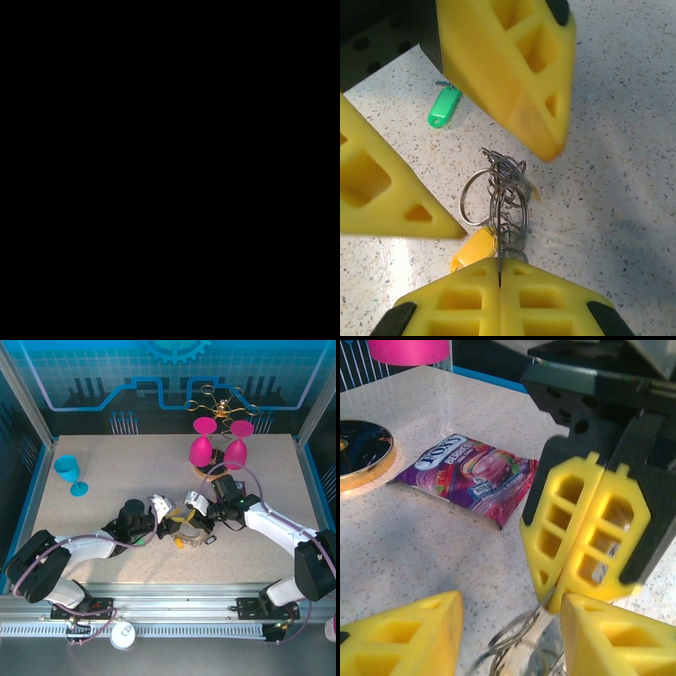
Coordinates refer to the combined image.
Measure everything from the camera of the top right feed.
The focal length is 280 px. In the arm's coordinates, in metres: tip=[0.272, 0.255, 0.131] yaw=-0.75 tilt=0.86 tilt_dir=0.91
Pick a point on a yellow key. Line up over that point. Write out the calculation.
Yellow key: pixel (474, 248)
Spot straight below the gripper: (517, 279)
Offset right in the image ≈ -0.032 m
Offset up in the image ≈ 0.023 m
Image right, in the arm's axes = (cos(yaw), sin(yaw)) = (cos(-0.75), sin(-0.75)) = (0.732, -0.682)
Image up, in the arm's axes = (-sin(yaw), cos(yaw)) = (0.682, 0.732)
Move = offset right · image right + offset up · image up = -0.032 · (0.732, -0.682) + 0.023 · (0.682, 0.732) = (-0.008, 0.039) m
Goal = tip + move = (0.272, 0.255) + (-0.008, 0.039) = (0.264, 0.294) m
Distance to move = √((-0.008)² + 0.039²) = 0.040 m
Lined up before moving (within 0.02 m)? 0.040 ≥ 0.02, so no
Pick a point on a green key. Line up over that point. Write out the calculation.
Green key: pixel (443, 105)
Spot straight below the gripper: (517, 279)
Offset right in the image ≈ -0.065 m
Offset up in the image ≈ 0.157 m
Image right, in the arm's axes = (cos(yaw), sin(yaw)) = (cos(-0.75), sin(-0.75)) = (0.732, -0.682)
Image up, in the arm's axes = (-sin(yaw), cos(yaw)) = (0.682, 0.732)
Move = offset right · image right + offset up · image up = -0.065 · (0.732, -0.682) + 0.157 · (0.682, 0.732) = (0.059, 0.159) m
Goal = tip + move = (0.272, 0.255) + (0.059, 0.159) = (0.331, 0.414) m
Distance to move = √(0.059² + 0.159²) = 0.170 m
Lined up before moving (within 0.02 m)? 0.170 ≥ 0.02, so no
